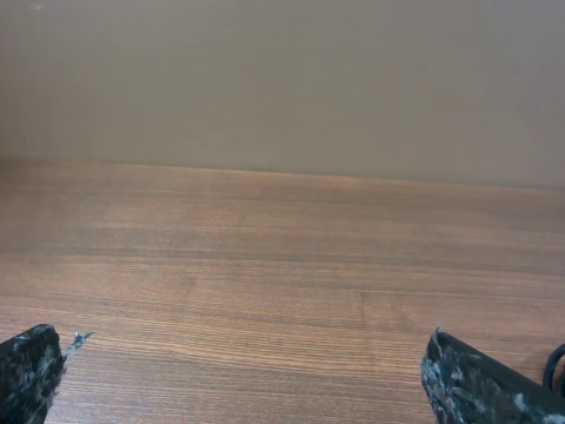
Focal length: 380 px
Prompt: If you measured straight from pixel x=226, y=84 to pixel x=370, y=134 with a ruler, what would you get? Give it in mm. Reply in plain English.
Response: About 230mm.

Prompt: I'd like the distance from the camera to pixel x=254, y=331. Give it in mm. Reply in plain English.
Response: It's roughly 327mm from the lens.

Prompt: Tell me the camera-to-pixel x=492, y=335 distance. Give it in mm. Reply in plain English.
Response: Roughly 348mm.

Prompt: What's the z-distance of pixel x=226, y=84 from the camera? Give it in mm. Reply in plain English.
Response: 563mm from the camera.

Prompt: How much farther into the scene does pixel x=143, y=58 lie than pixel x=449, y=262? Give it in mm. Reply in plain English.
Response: Depth difference is 106mm.

